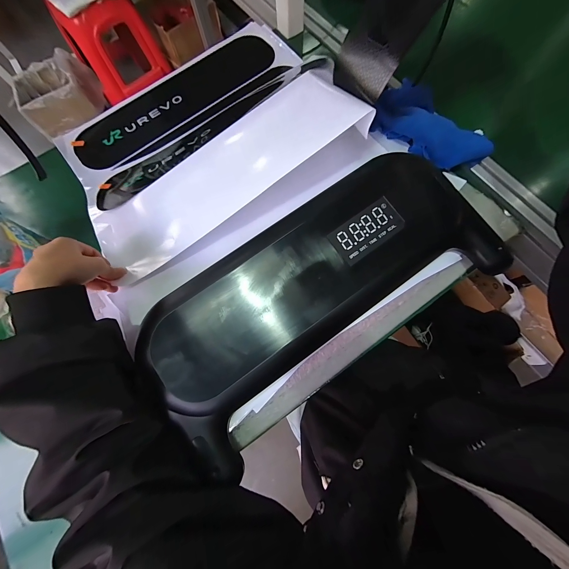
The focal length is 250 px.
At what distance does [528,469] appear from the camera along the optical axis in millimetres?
155

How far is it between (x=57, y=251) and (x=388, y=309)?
399mm

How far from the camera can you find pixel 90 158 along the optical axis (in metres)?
0.443

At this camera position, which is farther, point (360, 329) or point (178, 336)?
point (360, 329)

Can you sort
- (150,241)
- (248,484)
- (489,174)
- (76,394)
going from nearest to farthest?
1. (76,394)
2. (150,241)
3. (489,174)
4. (248,484)

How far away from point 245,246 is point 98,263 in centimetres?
17.8

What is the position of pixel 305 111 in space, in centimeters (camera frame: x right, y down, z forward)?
(2.8, -23.6, 34.1)

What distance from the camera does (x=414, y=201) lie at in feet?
1.132

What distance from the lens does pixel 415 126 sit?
0.387 metres

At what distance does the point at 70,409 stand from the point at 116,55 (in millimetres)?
2010

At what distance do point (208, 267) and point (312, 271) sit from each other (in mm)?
137

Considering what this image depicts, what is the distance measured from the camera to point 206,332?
0.293 m

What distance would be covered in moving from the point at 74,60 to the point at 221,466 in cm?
189.0

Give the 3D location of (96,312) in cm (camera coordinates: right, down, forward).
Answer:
(-26.6, 3.9, 35.5)

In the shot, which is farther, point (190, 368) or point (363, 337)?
point (363, 337)

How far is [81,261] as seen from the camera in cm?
28.5

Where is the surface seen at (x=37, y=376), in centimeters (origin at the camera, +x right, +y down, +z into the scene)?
(-20.3, 7.6, 20.7)

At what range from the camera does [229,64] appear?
1.609 ft

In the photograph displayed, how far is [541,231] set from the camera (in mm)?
371

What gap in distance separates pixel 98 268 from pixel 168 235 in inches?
3.74

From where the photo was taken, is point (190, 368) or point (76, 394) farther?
point (190, 368)

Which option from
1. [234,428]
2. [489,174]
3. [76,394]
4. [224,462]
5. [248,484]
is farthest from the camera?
[248,484]

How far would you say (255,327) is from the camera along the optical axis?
0.302 metres
